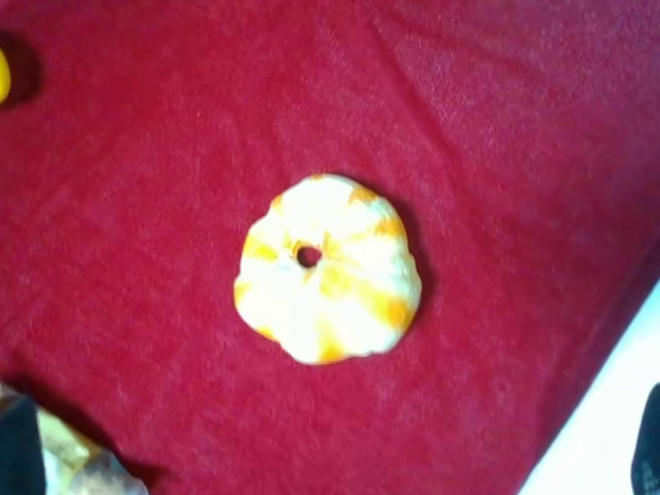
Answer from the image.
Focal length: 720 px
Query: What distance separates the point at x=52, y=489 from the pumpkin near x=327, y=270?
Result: Approximately 0.20 meters
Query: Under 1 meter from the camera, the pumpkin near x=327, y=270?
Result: Yes
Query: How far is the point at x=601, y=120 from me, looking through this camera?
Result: Approximately 0.45 meters
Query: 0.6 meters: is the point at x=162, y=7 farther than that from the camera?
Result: No
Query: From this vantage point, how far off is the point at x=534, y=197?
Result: Approximately 0.45 meters
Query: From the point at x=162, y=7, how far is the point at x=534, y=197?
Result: Approximately 0.26 meters
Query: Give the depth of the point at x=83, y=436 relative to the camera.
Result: Approximately 0.43 meters
